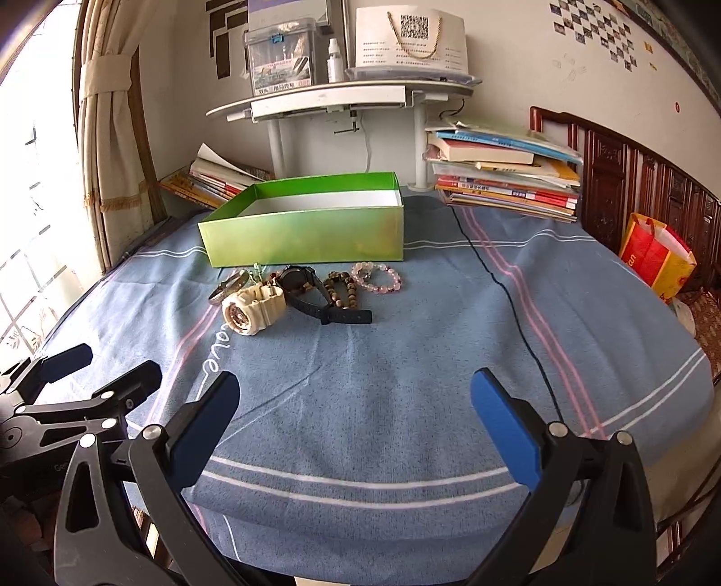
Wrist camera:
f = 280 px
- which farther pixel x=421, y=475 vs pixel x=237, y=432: pixel x=237, y=432
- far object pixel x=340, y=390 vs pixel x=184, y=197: pixel x=184, y=197
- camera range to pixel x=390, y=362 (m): 0.219
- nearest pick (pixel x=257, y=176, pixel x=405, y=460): pixel x=405, y=460
